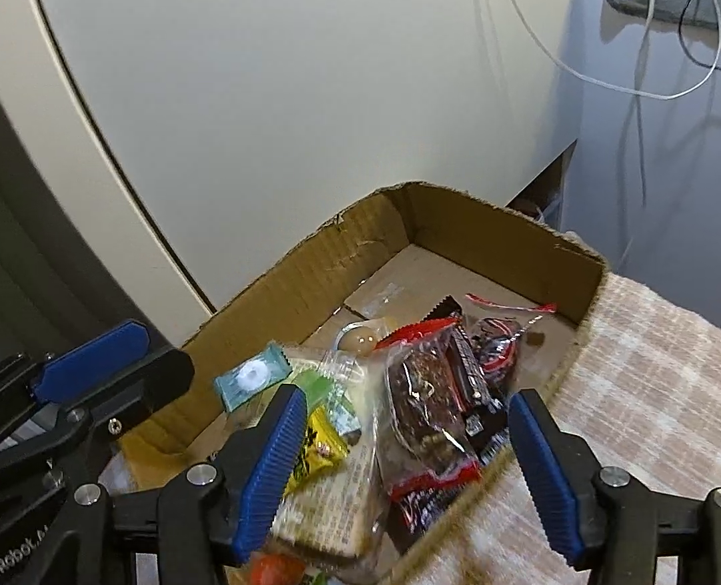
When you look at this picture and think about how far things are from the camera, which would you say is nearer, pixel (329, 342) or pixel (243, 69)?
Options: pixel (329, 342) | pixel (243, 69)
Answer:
pixel (243, 69)
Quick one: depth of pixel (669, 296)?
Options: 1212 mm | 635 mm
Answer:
635 mm
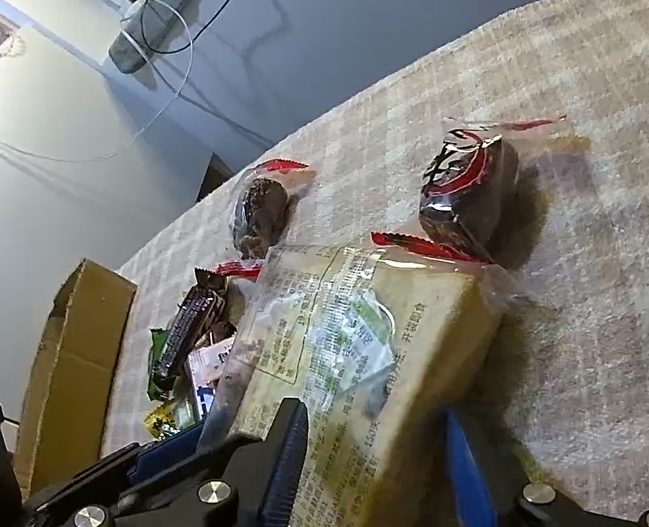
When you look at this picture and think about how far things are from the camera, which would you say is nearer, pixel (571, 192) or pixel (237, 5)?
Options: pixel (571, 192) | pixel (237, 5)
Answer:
pixel (571, 192)
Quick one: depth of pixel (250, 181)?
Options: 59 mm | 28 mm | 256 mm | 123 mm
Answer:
256 mm
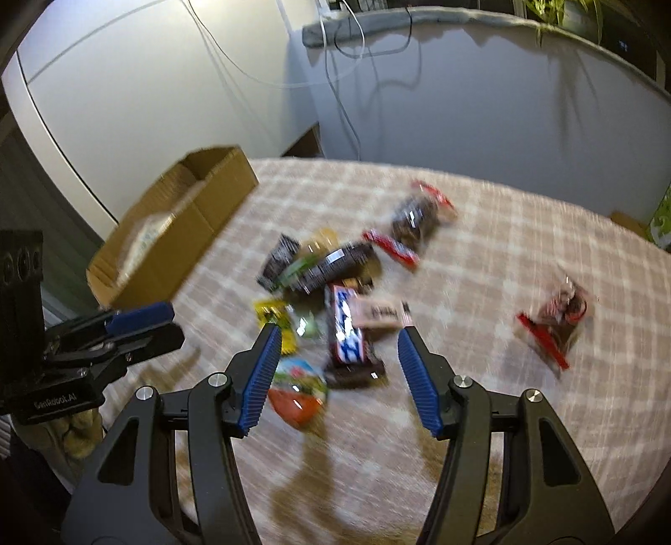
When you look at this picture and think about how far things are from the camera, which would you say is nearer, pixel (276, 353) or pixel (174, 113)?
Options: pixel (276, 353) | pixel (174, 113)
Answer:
pixel (276, 353)
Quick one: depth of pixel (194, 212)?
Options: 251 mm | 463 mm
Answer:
251 mm
